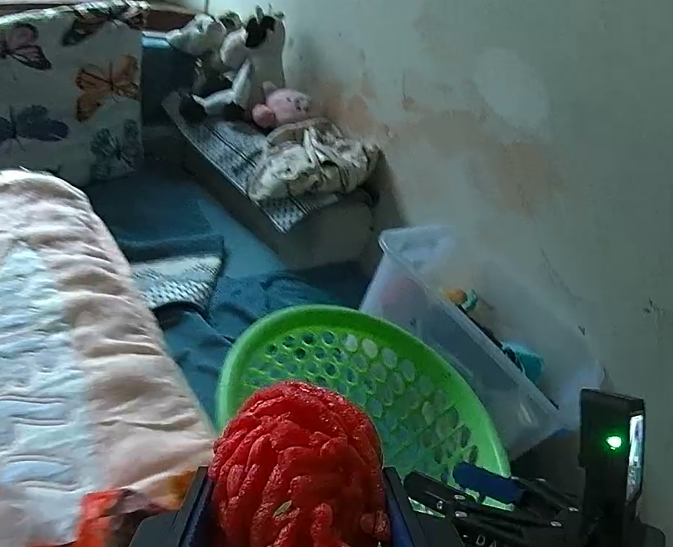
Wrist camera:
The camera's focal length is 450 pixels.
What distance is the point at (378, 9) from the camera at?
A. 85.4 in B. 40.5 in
B

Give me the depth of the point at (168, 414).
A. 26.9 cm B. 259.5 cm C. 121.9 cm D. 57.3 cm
A

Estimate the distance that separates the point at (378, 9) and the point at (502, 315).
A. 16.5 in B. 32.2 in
B

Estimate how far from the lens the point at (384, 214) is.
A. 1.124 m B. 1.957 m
A

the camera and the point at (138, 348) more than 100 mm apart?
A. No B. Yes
B

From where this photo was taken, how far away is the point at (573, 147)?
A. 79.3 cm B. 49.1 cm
A

